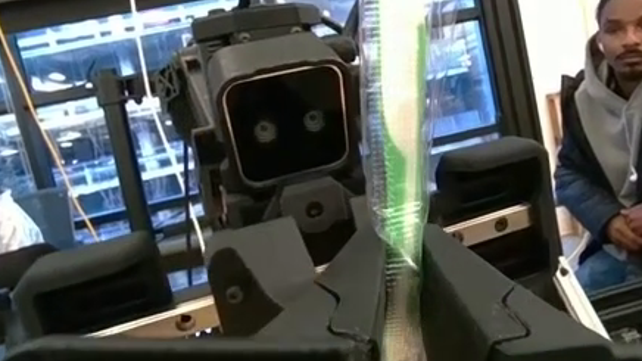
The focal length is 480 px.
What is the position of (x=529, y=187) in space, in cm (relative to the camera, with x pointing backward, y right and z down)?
(-18.7, 8.5, 0.3)

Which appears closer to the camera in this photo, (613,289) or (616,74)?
(613,289)

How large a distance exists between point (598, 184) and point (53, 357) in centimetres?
157.4

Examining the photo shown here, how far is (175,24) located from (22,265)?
66.28 inches

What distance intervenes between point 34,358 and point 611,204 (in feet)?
4.907

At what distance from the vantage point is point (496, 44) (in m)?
0.538

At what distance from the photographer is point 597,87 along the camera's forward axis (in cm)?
131.8

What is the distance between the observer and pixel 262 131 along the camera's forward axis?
173 mm

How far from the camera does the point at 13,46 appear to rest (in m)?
2.983

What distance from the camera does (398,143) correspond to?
83 millimetres

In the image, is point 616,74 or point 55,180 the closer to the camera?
point 616,74

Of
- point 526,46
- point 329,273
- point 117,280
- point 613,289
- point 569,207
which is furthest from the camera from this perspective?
point 569,207

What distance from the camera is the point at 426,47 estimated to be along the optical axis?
0.077m

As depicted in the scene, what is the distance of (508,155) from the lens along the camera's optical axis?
177 millimetres

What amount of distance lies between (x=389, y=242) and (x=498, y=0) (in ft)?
1.730

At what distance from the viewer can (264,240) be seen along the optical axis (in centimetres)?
14.9

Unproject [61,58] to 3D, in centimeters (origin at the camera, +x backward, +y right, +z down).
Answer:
(-302.3, -160.3, -76.1)

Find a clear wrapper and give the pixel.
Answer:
(393, 83)
